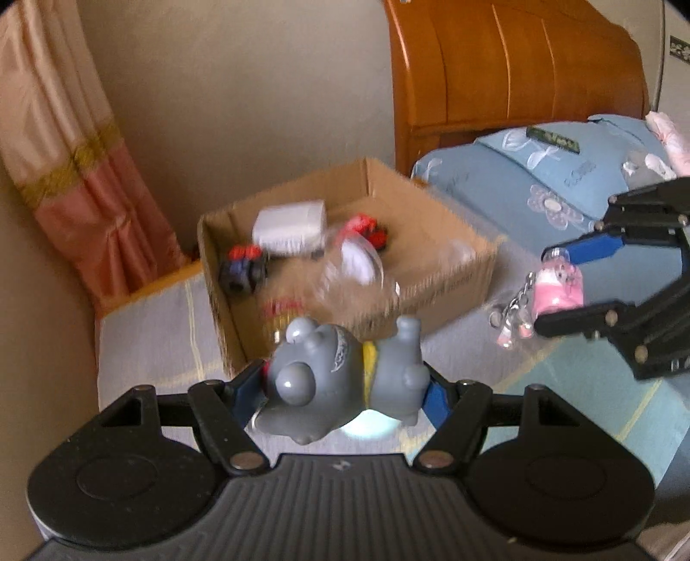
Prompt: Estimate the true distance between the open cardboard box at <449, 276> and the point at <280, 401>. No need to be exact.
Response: 18 cm.

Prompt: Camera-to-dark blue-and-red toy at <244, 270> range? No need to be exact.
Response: 33 cm.

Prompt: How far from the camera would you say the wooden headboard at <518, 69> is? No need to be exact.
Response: 70 cm.

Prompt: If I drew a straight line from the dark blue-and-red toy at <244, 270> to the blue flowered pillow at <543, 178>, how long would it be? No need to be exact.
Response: 72 cm.

